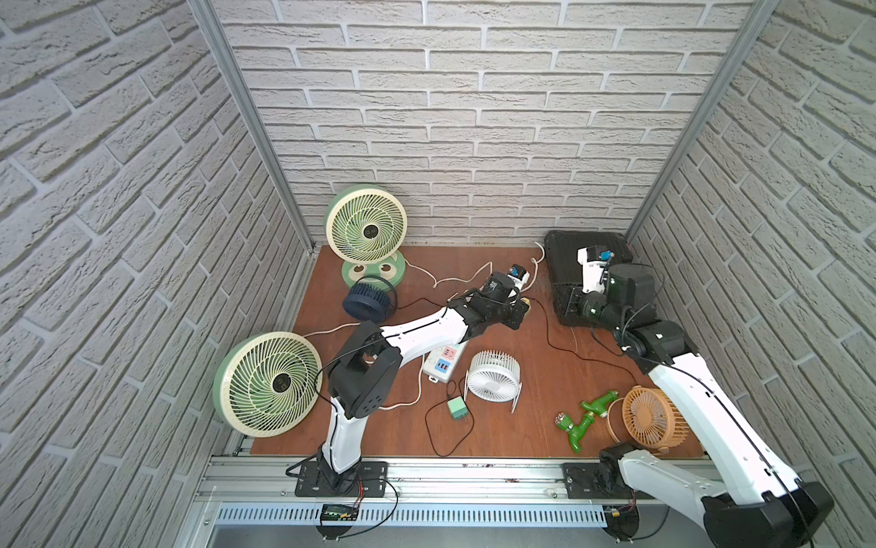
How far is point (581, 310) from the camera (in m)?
0.640
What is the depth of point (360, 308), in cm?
93.9
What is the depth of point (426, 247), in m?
1.240
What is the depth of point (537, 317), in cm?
84.4
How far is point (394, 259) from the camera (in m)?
1.155
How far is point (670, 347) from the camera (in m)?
0.491
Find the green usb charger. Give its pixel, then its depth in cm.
(457, 403), 85.0 cm
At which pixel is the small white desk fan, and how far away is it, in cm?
(494, 375), 78.7 cm
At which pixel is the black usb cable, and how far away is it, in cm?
(447, 401), 84.9 cm
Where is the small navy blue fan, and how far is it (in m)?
(363, 302), 0.920 m
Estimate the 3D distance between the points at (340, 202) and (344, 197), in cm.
1.7
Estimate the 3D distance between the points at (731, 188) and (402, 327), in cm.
84.5
